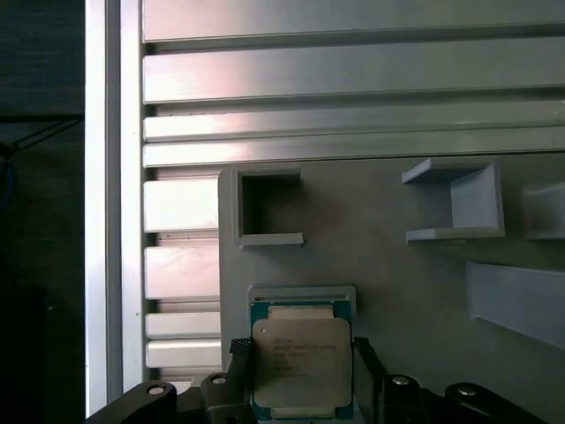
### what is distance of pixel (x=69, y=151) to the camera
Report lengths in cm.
Around 107.9 cm

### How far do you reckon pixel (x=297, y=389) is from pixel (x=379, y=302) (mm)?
Around 74 mm

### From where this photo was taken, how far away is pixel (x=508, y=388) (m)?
Around 0.194 m

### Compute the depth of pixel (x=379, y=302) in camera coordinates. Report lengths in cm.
Around 19.8 cm

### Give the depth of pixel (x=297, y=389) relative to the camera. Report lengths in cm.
Around 14.9 cm

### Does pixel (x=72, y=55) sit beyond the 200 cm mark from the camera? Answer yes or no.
No

